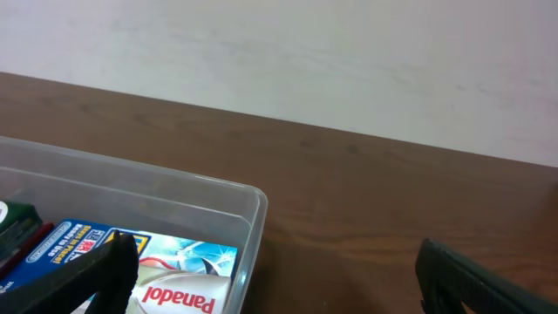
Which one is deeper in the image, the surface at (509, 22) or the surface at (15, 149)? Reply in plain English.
My answer is the surface at (509, 22).
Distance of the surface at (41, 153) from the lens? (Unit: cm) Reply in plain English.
I'd estimate 25.5 cm.
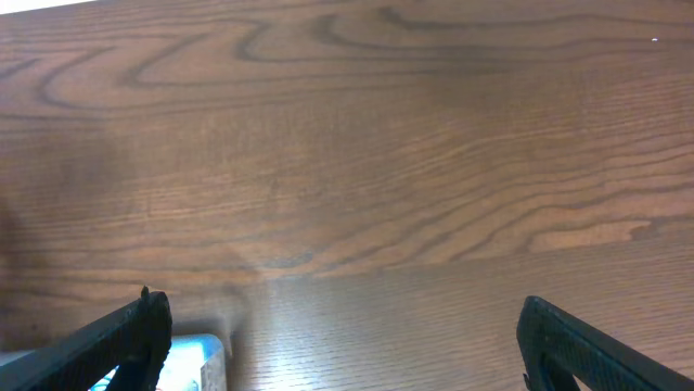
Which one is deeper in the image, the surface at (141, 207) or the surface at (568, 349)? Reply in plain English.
My answer is the surface at (141, 207).
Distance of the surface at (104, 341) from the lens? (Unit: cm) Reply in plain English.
I'd estimate 7.0 cm.
